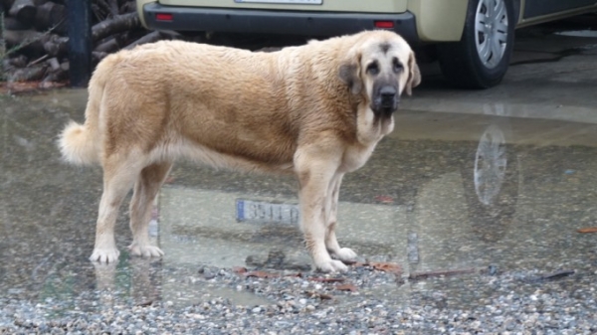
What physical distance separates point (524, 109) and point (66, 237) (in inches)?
163

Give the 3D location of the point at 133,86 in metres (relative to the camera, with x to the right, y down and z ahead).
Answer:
(-0.81, -0.40, 5.75)

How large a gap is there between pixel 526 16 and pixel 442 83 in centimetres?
111

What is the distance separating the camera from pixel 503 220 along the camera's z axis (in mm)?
6348

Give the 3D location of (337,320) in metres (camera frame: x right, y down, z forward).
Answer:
(0.17, 0.65, 4.92)

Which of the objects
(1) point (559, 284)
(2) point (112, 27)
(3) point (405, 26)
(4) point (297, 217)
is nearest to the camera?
(1) point (559, 284)

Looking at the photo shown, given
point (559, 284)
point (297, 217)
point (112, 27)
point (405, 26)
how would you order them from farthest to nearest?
point (112, 27) > point (405, 26) > point (297, 217) > point (559, 284)

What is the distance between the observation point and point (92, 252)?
5977 mm

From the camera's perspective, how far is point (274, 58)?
596cm

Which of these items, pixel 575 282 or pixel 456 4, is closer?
pixel 575 282

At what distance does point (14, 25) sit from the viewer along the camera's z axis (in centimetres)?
1116

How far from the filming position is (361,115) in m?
5.69

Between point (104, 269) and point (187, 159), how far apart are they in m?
0.72

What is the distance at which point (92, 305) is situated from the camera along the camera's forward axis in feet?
17.0

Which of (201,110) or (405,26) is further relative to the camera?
(405,26)

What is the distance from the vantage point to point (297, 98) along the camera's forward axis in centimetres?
580

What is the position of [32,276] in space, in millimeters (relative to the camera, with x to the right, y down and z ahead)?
(-1278, 526, 5609)

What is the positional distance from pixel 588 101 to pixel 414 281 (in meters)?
4.21

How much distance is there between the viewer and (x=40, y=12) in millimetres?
11133

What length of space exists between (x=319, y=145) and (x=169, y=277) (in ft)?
3.18

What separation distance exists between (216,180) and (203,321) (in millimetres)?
2426

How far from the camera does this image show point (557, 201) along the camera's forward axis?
6.61 m

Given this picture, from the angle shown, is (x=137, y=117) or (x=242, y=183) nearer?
(x=137, y=117)
